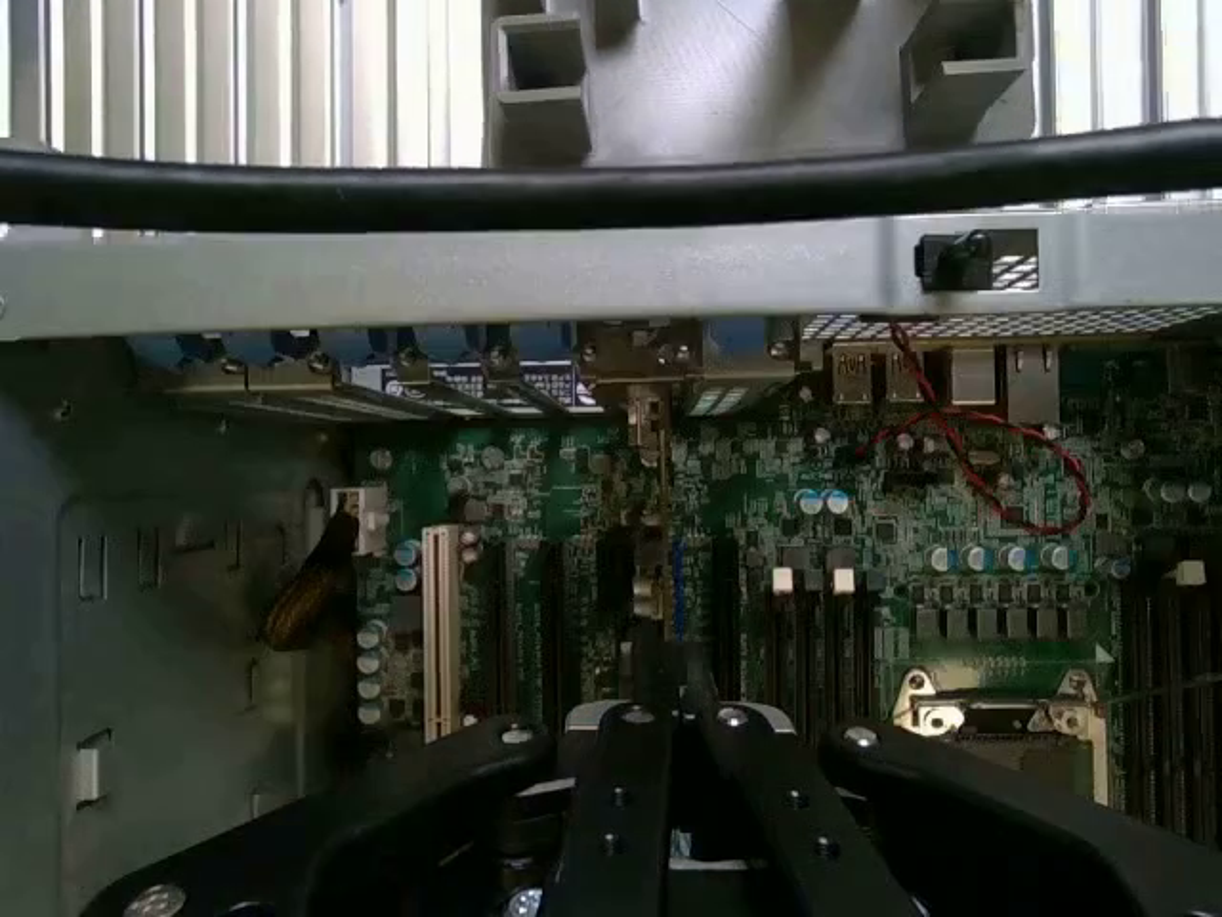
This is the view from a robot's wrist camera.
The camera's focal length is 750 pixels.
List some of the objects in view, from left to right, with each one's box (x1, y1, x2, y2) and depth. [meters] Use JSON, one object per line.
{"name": "black cable bundle", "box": [260, 508, 359, 650], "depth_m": 0.214}
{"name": "green motherboard", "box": [357, 346, 1222, 800], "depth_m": 0.271}
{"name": "gray plastic part", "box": [489, 13, 592, 166], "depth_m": 0.259}
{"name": "red wire", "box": [859, 323, 1092, 535], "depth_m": 0.261}
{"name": "gray plastic part", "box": [899, 0, 1033, 147], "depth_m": 0.273}

